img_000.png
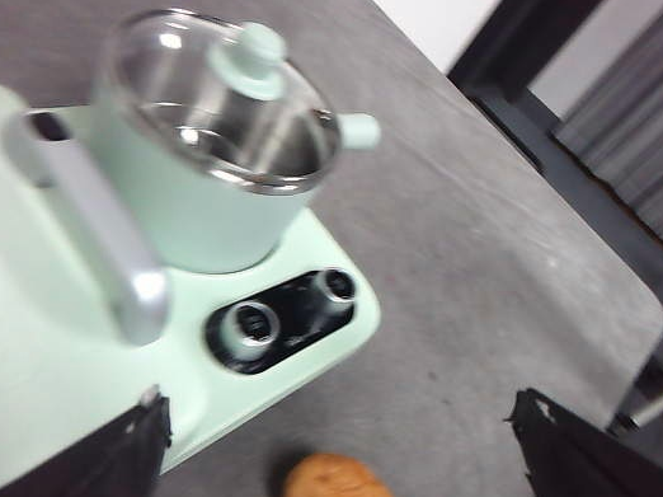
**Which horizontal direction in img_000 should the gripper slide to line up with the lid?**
left

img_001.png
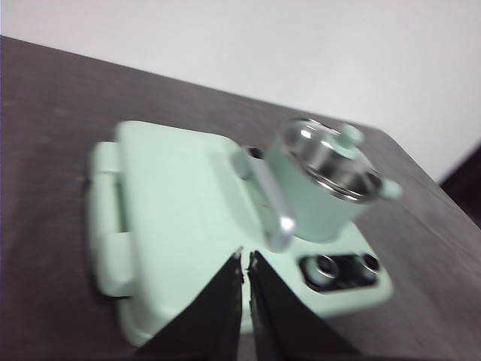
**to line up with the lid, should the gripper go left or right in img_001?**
right

